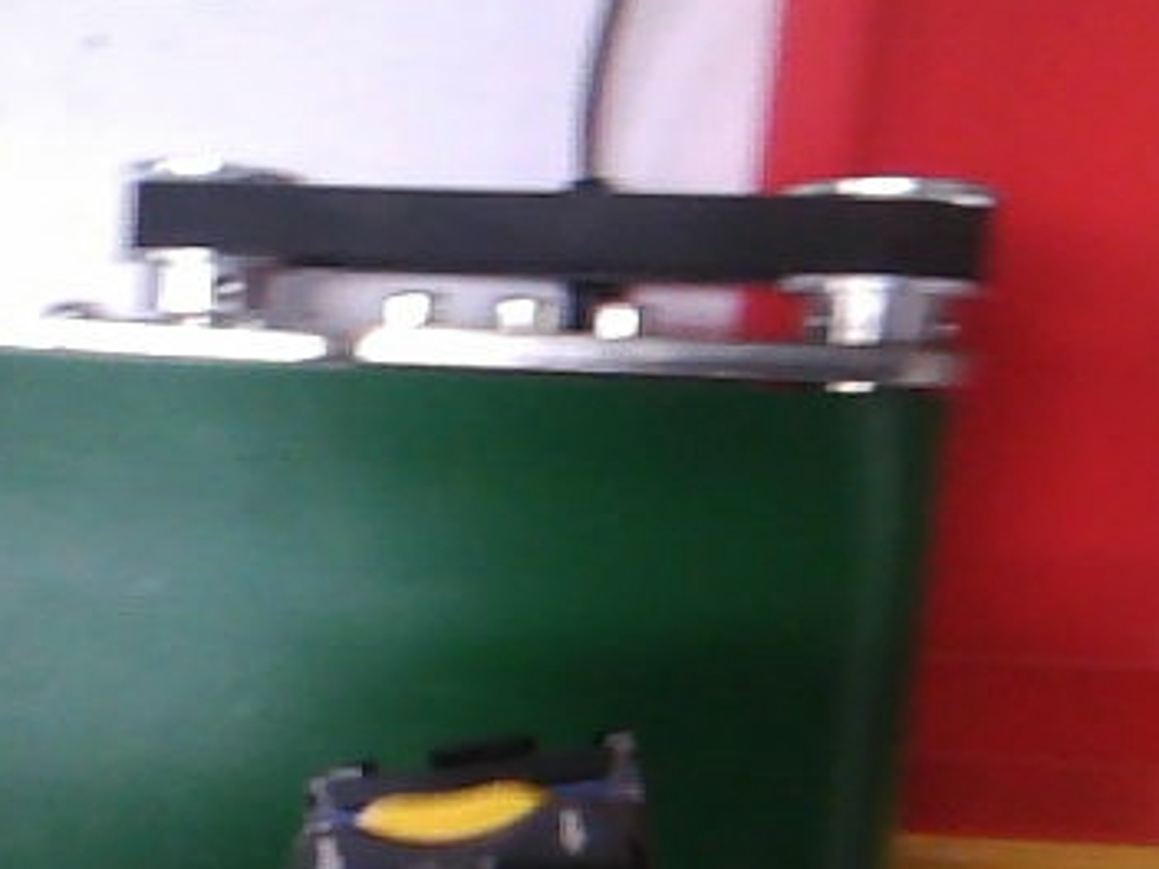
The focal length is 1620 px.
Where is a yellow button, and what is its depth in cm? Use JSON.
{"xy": [452, 814], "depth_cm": 11.3}
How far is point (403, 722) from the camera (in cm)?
20.8
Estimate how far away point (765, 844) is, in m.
0.209
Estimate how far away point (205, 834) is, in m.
0.210
